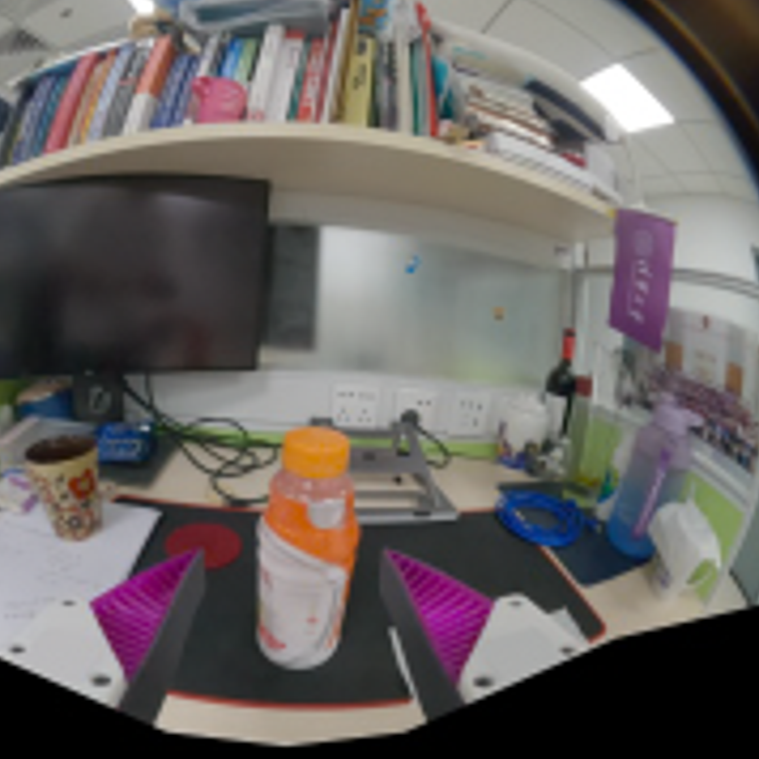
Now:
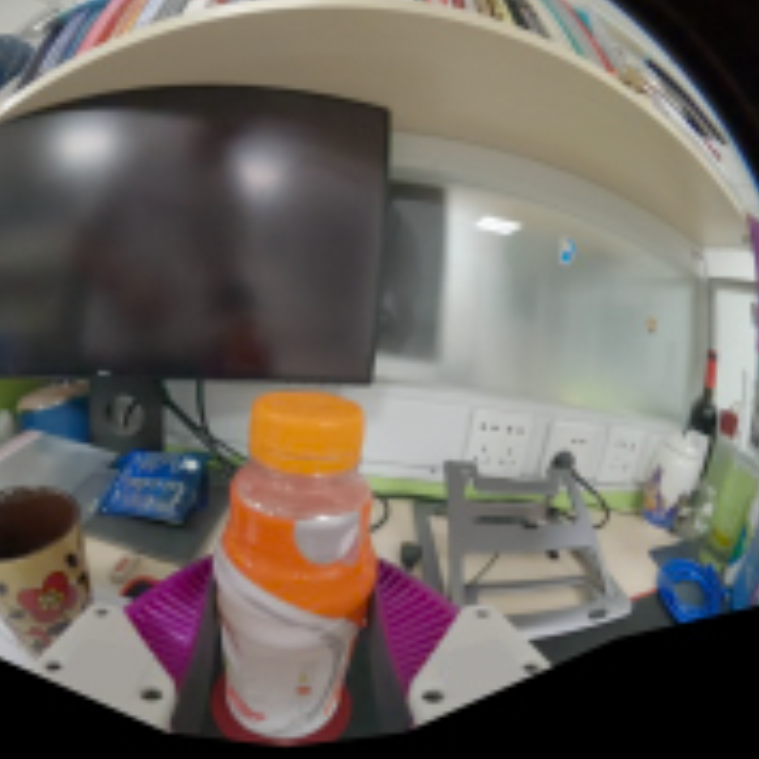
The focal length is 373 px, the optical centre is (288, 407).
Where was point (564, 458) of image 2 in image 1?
[410, 415]
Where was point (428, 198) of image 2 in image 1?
[303, 232]
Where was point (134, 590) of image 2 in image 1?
[120, 500]
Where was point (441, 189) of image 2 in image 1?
[313, 228]
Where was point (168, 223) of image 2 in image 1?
[123, 272]
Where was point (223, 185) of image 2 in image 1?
[157, 245]
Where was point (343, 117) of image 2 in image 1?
[236, 187]
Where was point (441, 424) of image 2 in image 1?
[313, 392]
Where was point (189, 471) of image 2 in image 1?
[144, 432]
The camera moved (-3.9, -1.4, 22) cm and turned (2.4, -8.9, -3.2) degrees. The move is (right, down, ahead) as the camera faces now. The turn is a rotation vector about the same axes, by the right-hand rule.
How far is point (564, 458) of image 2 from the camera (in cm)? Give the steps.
In image 1: (410, 415)
Lens distortion: too large to triangulate
Depth ≈ 38.5 cm
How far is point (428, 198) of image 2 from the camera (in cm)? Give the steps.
In image 1: (303, 232)
Lens distortion: too large to triangulate
Depth ≈ 37.1 cm
